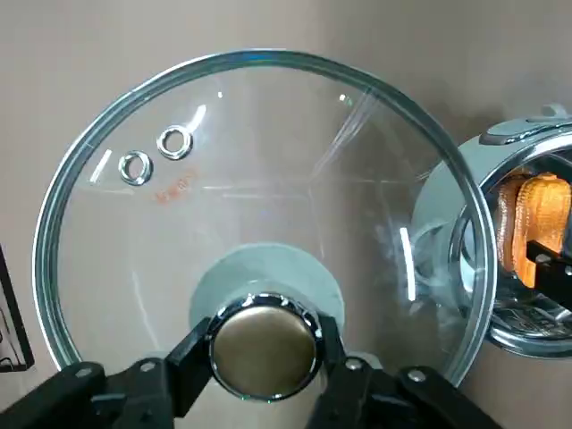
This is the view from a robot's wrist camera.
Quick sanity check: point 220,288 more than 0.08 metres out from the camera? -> Yes
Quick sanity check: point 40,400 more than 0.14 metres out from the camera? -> No
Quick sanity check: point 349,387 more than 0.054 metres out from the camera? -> Yes
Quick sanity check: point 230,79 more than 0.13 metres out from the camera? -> Yes
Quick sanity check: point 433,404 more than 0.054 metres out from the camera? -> Yes
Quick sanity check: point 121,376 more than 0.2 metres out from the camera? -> No
